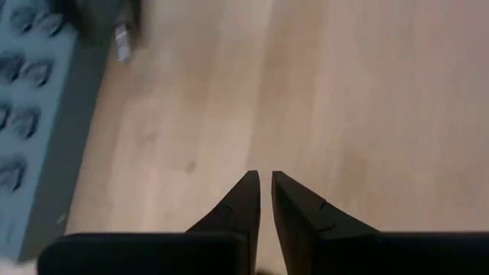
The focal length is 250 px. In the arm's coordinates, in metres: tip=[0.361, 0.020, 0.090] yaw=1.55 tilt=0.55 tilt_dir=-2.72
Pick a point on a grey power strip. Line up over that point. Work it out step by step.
Grey power strip: at (51, 64)
Spot straight below the gripper: (289, 180)
Gap right in the image ≈ -0.217 m
Gap up in the image ≈ 0.108 m
Image right, in the arm's axes = (cos(yaw), sin(yaw)) = (cos(1.55), sin(1.55)) = (0.021, 1.000)
Image up, in the arm's axes = (-sin(yaw), cos(yaw)) = (-1.000, 0.021)
Move = gap right × image right + gap up × image up = -0.217 × (0.021, 1.000) + 0.108 × (-1.000, 0.021) = (-0.113, -0.215) m
Goal = tip + move = (0.361, 0.020) + (-0.113, -0.215) = (0.248, -0.195) m
Distance to move = √((-0.113)² + (-0.215)²) = 0.243 m
Lined up already (within 0.02 m)? 0.243 ≥ 0.02, so no
